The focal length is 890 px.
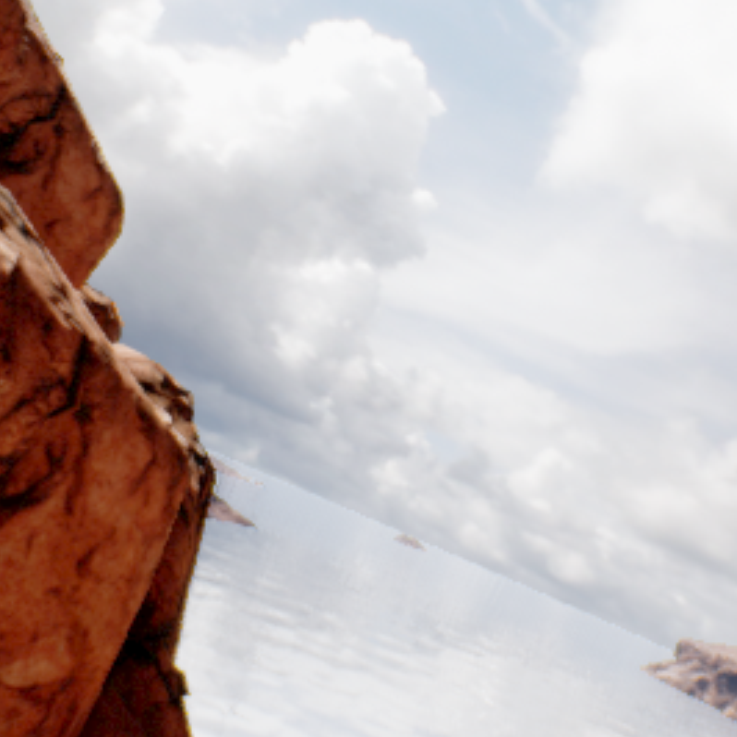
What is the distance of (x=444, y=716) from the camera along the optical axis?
261ft

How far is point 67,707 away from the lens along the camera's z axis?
2228cm

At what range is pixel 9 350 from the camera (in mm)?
16487

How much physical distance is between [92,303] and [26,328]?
135ft

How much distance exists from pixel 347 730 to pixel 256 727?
9.71m

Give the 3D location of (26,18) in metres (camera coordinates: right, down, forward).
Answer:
(-10.91, -11.33, 27.41)

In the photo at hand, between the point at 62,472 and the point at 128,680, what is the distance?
12.9 meters

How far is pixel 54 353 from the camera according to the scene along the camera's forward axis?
17660 millimetres

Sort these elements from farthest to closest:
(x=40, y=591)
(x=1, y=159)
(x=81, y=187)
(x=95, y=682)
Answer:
(x=81, y=187) > (x=1, y=159) > (x=95, y=682) > (x=40, y=591)

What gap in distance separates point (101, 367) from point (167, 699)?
1554cm

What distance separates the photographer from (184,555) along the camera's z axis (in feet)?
110

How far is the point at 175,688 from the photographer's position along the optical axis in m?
32.8

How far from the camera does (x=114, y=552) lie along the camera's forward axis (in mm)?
22657

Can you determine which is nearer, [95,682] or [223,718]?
[95,682]

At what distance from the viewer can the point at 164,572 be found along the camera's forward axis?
31223 mm

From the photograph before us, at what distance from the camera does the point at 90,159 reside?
113 feet

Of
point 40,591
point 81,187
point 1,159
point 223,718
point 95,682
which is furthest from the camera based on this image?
point 223,718

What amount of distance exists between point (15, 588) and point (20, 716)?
303 cm

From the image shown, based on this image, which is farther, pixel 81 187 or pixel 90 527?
pixel 81 187

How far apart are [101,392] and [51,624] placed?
514 centimetres

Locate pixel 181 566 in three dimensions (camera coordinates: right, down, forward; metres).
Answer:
(-6.57, 6.68, 33.11)

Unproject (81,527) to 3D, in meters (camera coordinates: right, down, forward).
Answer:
(-6.48, 3.40, 21.19)
